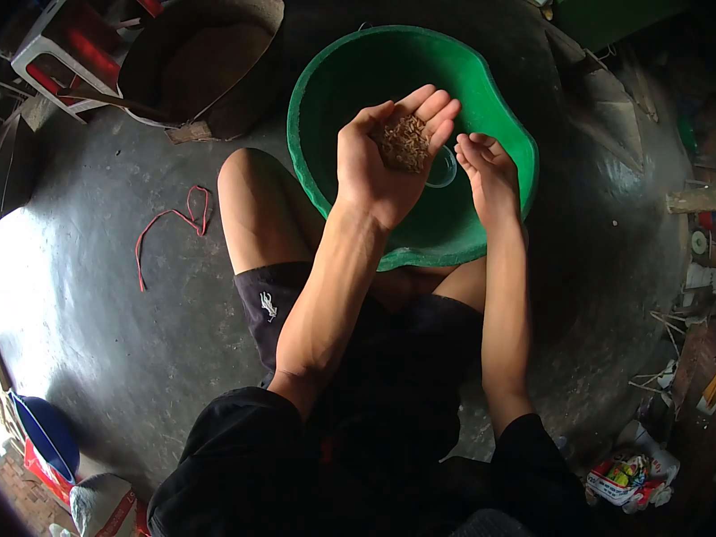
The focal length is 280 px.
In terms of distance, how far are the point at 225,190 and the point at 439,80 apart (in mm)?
490

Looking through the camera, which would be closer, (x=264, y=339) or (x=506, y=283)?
(x=506, y=283)

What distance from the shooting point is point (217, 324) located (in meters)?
0.571

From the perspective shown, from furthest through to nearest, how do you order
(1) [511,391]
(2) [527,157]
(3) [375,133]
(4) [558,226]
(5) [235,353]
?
(4) [558,226] > (5) [235,353] > (2) [527,157] > (1) [511,391] > (3) [375,133]

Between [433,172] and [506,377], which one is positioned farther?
[433,172]

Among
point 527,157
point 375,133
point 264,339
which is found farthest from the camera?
point 527,157

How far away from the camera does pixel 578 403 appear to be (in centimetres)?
77.6

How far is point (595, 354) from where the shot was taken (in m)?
0.741

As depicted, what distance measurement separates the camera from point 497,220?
1.007 feet

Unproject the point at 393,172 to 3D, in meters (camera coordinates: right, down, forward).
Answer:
(0.032, -0.088, 0.239)

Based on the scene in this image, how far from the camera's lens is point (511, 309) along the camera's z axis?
0.324 metres

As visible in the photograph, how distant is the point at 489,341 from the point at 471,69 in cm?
51.5

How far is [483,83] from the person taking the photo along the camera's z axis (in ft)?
1.341

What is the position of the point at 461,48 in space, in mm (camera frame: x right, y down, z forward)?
(204, -432, 383)

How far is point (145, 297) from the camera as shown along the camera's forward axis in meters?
0.538

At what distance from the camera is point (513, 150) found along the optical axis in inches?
18.32

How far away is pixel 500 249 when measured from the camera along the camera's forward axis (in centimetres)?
31.8

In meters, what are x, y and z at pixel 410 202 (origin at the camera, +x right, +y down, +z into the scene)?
(0.048, -0.061, 0.247)

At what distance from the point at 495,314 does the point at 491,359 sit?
0.223ft

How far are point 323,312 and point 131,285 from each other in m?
0.606

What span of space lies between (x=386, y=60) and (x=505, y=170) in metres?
0.411

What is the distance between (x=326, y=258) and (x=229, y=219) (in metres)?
0.223
